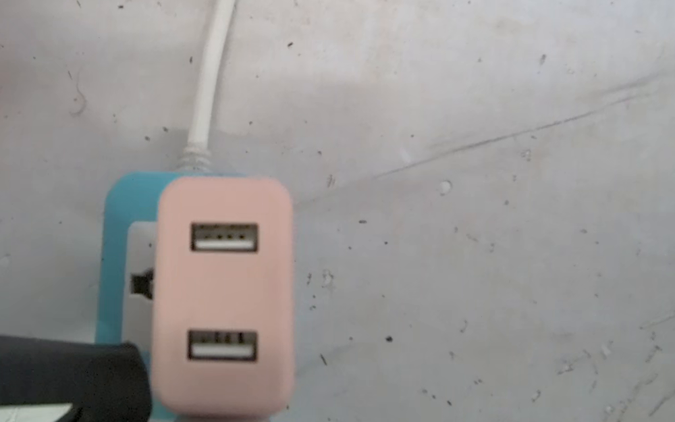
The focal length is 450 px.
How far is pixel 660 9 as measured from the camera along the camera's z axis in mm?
219

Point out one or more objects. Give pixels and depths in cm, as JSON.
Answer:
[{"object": "blue power strip", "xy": [119, 216], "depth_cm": 12.0}, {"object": "table", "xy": [558, 294], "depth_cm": 18.4}]

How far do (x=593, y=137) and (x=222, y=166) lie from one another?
0.14 meters

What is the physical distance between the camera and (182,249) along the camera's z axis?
7.9 cm

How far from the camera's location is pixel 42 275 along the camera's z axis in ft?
0.45

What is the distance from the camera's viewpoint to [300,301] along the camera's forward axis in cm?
16.0

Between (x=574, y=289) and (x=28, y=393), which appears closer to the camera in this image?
(x=28, y=393)

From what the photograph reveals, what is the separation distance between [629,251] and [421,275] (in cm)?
7.6

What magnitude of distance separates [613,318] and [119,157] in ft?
0.59

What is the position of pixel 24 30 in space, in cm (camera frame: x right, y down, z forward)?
(-12.0, -6.5, 15.0)

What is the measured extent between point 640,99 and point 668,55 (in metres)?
0.02

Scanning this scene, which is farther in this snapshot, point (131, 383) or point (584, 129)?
point (584, 129)

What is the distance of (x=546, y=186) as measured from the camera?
0.628 ft

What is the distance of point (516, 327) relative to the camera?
17.8 centimetres

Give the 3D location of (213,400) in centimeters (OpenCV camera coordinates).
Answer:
(-2.2, 3.1, 7.6)

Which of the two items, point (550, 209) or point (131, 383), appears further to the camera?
point (550, 209)

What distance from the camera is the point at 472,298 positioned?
0.577ft

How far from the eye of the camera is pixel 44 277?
0.14 meters
